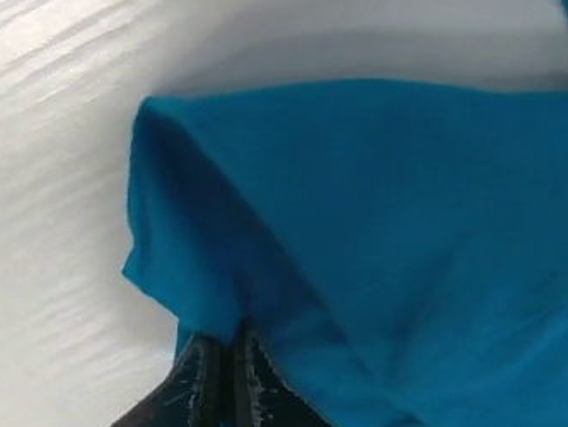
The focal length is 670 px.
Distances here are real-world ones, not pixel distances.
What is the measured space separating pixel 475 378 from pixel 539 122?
59 millimetres

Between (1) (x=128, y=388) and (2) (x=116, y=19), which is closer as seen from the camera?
(2) (x=116, y=19)

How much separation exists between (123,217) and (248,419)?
0.200 ft

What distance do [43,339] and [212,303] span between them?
0.132 feet

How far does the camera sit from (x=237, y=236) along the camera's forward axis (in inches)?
5.57

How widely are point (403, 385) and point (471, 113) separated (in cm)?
6.3

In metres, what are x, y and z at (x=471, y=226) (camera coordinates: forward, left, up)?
(0.143, -0.039, -0.003)

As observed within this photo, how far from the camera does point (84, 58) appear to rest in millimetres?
126

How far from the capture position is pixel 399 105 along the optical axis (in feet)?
0.44

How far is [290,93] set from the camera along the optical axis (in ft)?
0.43

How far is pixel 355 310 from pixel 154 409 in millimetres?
64

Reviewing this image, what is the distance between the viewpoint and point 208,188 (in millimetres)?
137

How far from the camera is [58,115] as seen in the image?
5.09 inches

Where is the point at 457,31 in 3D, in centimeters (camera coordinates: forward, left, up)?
(13.1, -3.3, 3.5)

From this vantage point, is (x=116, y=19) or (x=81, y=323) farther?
(x=81, y=323)

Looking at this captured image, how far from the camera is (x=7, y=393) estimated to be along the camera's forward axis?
0.15 metres

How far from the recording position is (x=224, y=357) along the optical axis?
124mm

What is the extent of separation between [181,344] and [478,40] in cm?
8.8

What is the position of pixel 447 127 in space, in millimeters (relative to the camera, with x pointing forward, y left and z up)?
(136, -32, 17)

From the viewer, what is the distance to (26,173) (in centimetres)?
13.3
